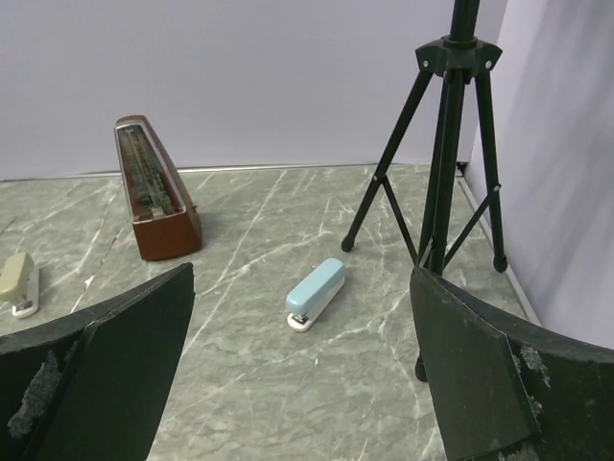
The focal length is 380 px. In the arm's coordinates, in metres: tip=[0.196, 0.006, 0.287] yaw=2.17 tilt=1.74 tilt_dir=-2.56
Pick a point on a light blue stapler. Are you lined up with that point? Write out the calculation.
Light blue stapler: pixel (318, 293)
Where the gripper would land, going straight down: below the picture
Error right in the picture ≈ -0.011 m
Error up in the picture ≈ 0.199 m
Picture right, in the arm's axes = (cos(yaw), sin(yaw)) = (cos(2.17), sin(2.17)) = (-0.564, 0.826)
Picture up, in the arm's axes = (-sin(yaw), cos(yaw)) = (-0.826, -0.564)
Move = error right × picture right + error up × picture up = -0.011 × (-0.564, 0.826) + 0.199 × (-0.826, -0.564) = (-0.158, -0.121) m
Target = tip + move = (0.196, 0.006) + (-0.158, -0.121) = (0.038, -0.115) m
Length of the move = √((-0.158)² + (-0.121)²) = 0.199 m
Lined up (within 0.02 m)? 0.199 ≥ 0.02, so no
